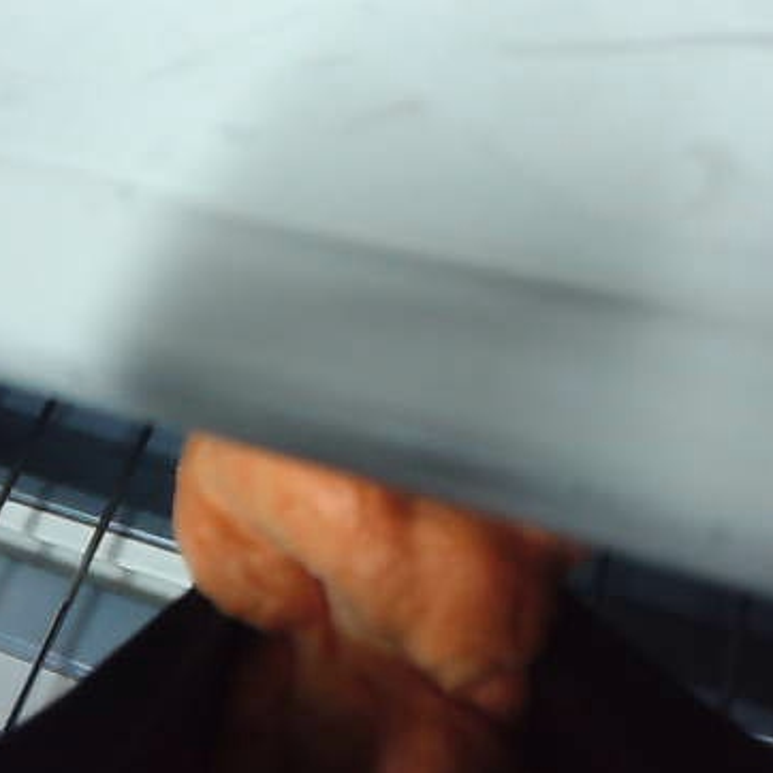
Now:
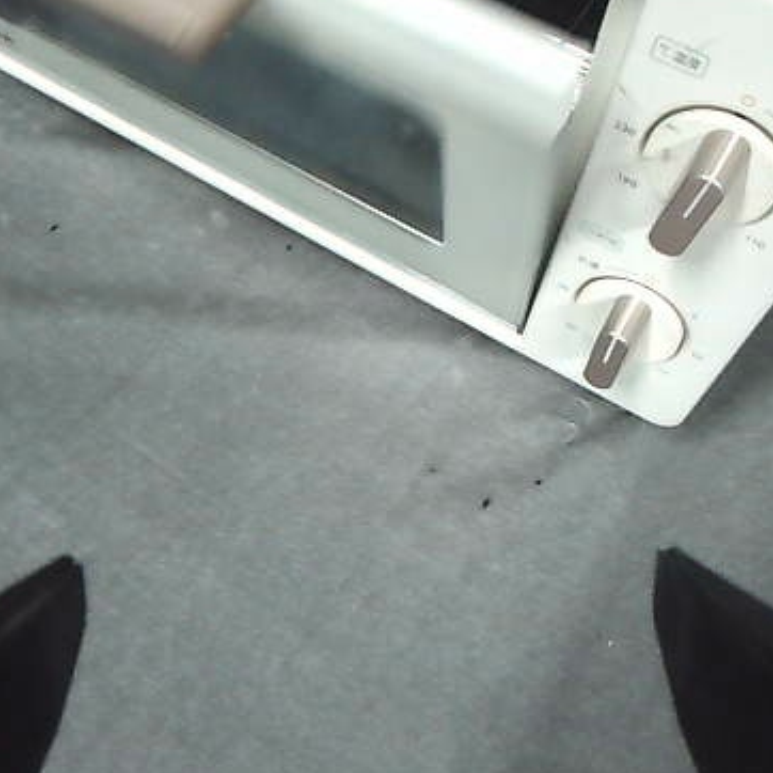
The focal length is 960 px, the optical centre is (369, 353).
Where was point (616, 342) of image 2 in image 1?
out of view
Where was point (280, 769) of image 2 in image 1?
out of view
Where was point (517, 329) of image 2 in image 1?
out of view
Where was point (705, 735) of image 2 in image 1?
on the gripper
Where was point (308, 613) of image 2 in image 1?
out of view
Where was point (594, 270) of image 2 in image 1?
out of view
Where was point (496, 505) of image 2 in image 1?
out of view
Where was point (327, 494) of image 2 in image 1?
out of view
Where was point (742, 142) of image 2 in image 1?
out of view
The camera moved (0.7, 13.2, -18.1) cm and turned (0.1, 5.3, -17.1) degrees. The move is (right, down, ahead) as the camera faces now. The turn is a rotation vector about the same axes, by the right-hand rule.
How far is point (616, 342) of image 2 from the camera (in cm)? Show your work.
Same point in image 1: out of view, so can't triangulate
Depth by eye ≈ 29.4 cm
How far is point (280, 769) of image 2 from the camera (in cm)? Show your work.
Same point in image 1: out of view, so can't triangulate
Depth by eye ≈ 31.2 cm
